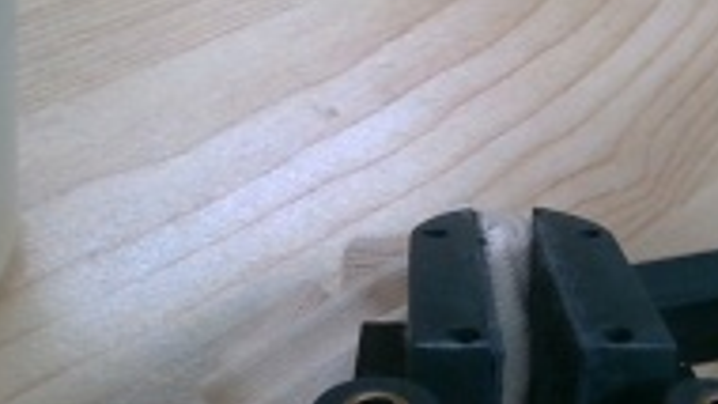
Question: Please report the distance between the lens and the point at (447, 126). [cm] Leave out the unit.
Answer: 18

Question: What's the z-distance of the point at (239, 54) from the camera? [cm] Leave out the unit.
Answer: 17

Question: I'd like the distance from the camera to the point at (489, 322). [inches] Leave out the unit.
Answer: 3

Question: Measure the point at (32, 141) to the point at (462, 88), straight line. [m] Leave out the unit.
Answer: 0.09

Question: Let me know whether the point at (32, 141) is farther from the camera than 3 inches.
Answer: yes

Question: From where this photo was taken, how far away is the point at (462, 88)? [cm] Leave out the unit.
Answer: 18

